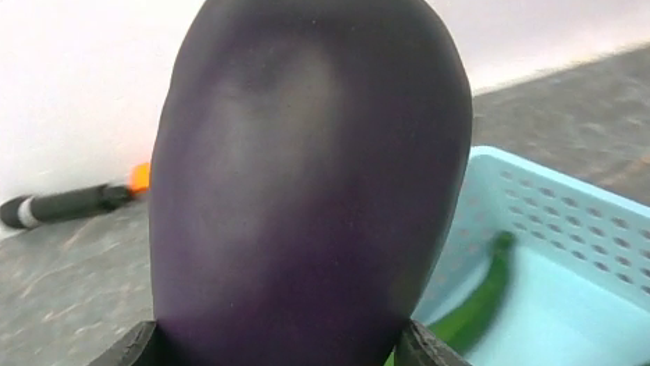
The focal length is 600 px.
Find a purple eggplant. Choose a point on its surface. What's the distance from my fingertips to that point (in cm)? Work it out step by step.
Where the fingertips would meet: at (281, 332), depth: about 15.0 cm
Purple eggplant: at (306, 208), depth: about 11.3 cm
Forward = object depth - fingertip depth = 11.3 - 15.0 = -3.7 cm
Right of the fingertips: about 0.5 cm
Down from the fingertips: about -2.7 cm
Straight-line distance = sqrt(forward^2 + right^2 + down^2) = sqrt((-3.7)^2 + 0.5^2 + (-2.7)^2) = 4.6 cm
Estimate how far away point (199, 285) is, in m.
0.121
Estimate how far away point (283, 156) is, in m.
0.110
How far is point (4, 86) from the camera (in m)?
0.644
